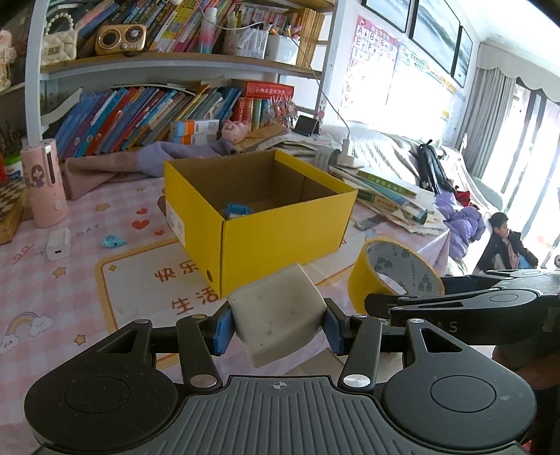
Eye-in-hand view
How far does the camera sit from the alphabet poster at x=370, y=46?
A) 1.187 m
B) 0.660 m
A) 1.187 m

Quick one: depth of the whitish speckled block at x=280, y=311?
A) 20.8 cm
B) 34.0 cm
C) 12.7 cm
C) 12.7 cm

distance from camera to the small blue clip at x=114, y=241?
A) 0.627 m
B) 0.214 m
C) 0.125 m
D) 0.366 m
D) 0.366 m

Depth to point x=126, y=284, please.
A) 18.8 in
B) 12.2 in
B) 12.2 in

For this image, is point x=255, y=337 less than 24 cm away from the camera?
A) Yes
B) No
A) Yes

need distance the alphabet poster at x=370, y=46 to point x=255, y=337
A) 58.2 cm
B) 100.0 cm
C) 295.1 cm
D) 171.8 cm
D) 171.8 cm

